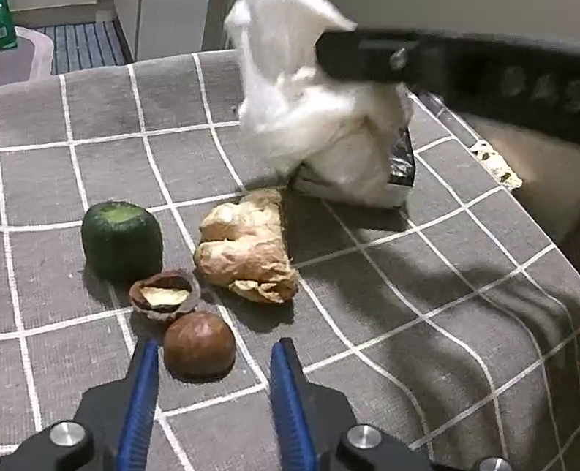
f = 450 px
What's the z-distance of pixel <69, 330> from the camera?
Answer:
12.4 cm.
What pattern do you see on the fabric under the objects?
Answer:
A grid of white lines on grey
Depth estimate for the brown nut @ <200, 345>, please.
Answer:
12.0 cm.
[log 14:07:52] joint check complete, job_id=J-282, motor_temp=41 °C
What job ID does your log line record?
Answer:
The job ID in the log line is J-282.
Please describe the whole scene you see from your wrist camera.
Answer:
A cloth-covered surface holds a few small items, including a dark green rounded piece, a knobbly tan lump, a shiny brown nut and a cracked-open shell. Behind them is a crumpled white item with a dark packet beneath it. Your gripper's fingers reach in from the bottom, and a blurry black object crosses the upper right.
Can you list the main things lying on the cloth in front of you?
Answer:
Dark green piece, knobbly tan lump, round brown nut, cracked shell, crumpled white item, dark packet
